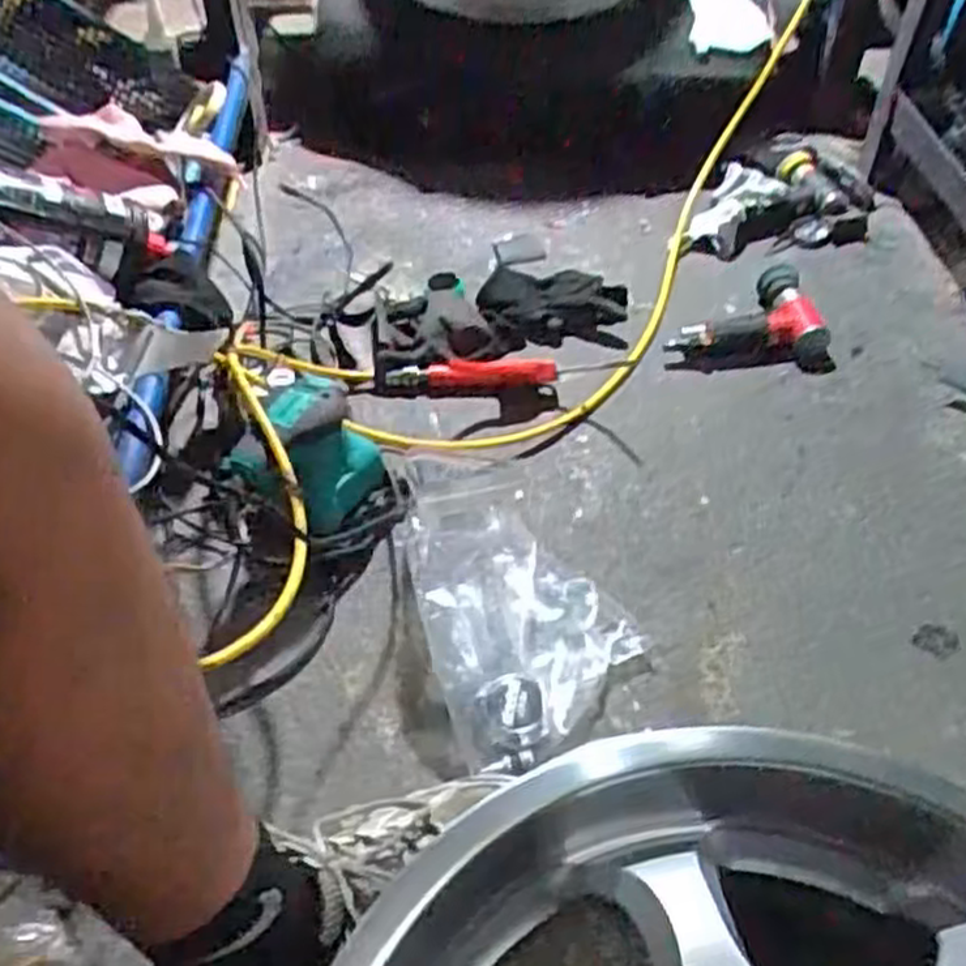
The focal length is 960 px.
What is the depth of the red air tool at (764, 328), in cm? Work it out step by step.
Edge pixels: (665, 346), (832, 364)
True size parallel to the image plane ≈ 19.3 cm
Size in the image = √((832 - 665)² + (364 - 346)²) = 168 px
Distance from the camera = focal length · true size / size in the image = 960 · 19.3 / 168 = 110.3 cm
